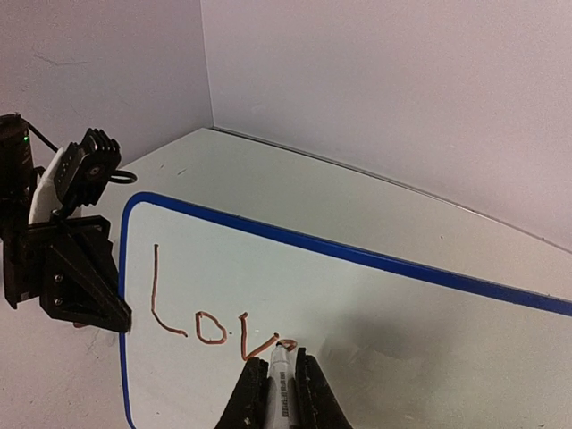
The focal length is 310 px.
Which object, the spot at pixel (x=418, y=55) or the spot at pixel (x=106, y=391), has more distance to the camera? Reply in plain English. -> The spot at pixel (x=418, y=55) sits farther back.
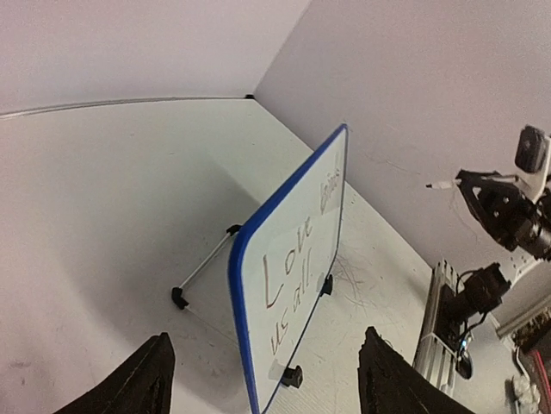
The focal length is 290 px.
Which object, the spot at pixel (x=219, y=210) or the spot at pixel (x=406, y=397), has more distance to the camera? Reply in plain English. -> The spot at pixel (x=219, y=210) sits farther back.
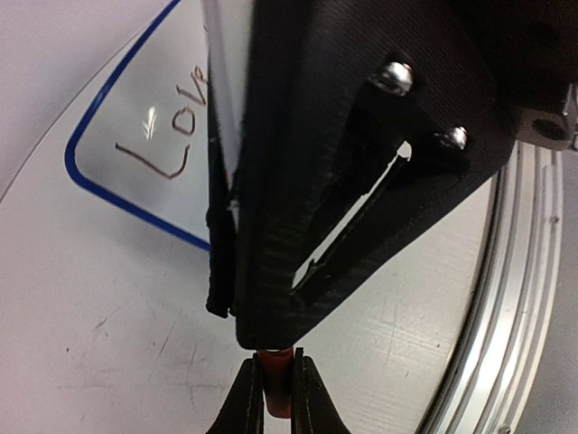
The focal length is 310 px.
Which object, the spot at pixel (x=323, y=235) or the spot at pixel (x=532, y=191), has more distance to the camera? Reply in plain English. -> The spot at pixel (x=532, y=191) sits farther back.
